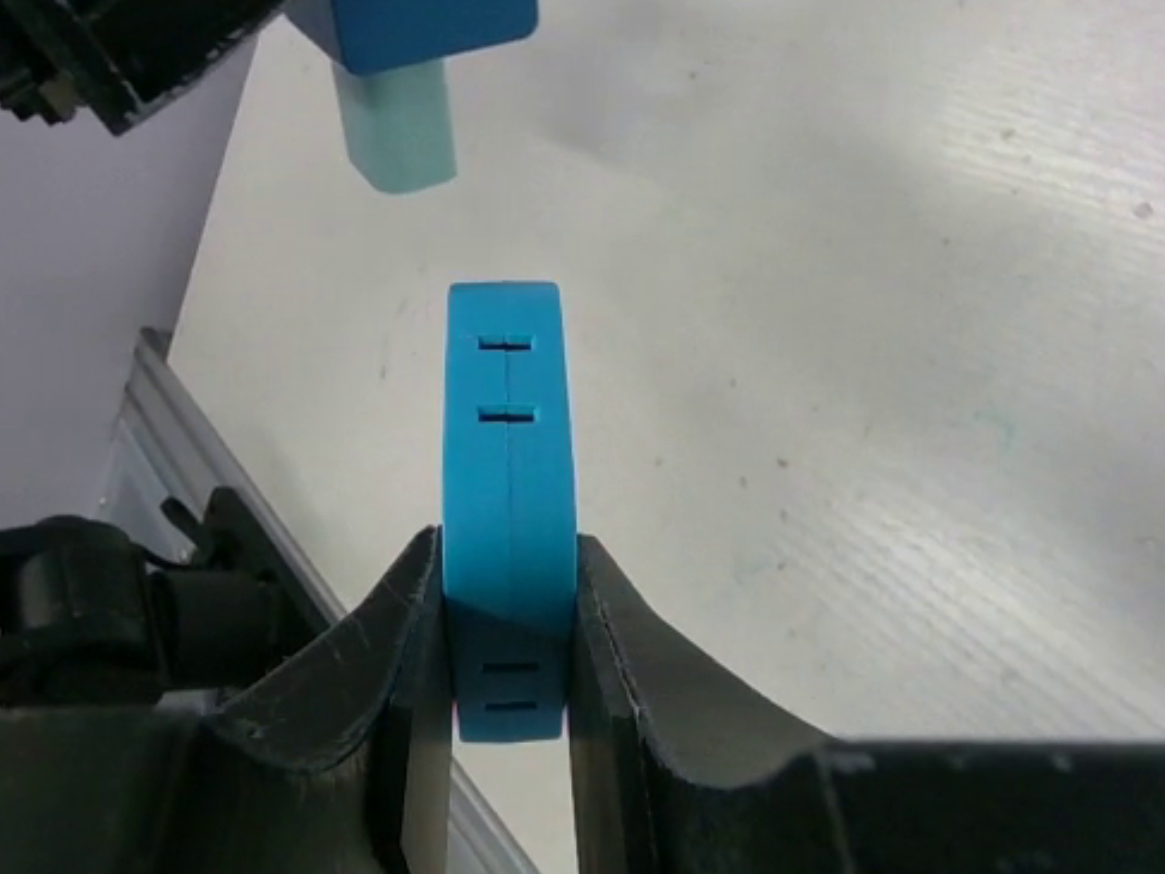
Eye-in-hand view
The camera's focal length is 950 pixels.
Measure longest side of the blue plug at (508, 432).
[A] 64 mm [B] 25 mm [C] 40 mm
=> [A]
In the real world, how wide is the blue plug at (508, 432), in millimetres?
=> 16 mm.
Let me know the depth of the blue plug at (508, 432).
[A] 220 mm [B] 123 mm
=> [B]
